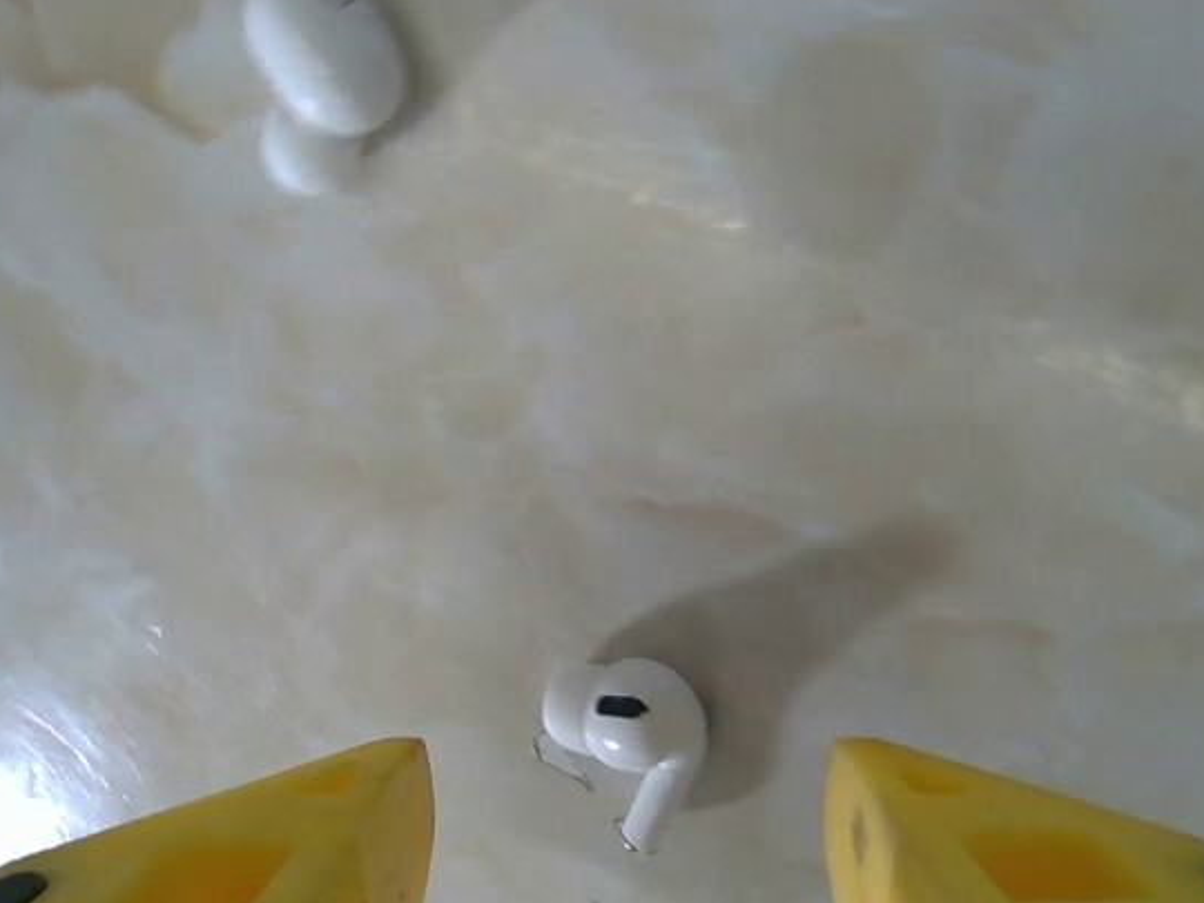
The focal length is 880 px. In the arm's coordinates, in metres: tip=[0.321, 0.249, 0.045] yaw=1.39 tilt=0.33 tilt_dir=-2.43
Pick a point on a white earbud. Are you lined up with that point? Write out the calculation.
White earbud: at (627, 727)
Going straight down, the gripper lands at: (689, 639)
Offset right in the image ≈ -0.007 m
Offset up in the image ≈ -0.011 m
Image right, in the arm's axes = (cos(yaw), sin(yaw)) = (cos(1.39), sin(1.39)) = (0.180, 0.984)
Image up, in the arm's axes = (-sin(yaw), cos(yaw)) = (-0.984, 0.180)
Move = offset right × image right + offset up × image up = -0.007 × (0.180, 0.984) + (-0.011) × (-0.984, 0.180) = (0.010, -0.009) m
New position = tip + move = (0.321, 0.249) + (0.010, -0.009) = (0.331, 0.240) m
Length of the move = √(0.010² + (-0.009)²) = 0.013 m
Lined up (within 0.02 m)? 0.013 < 0.02, so yes
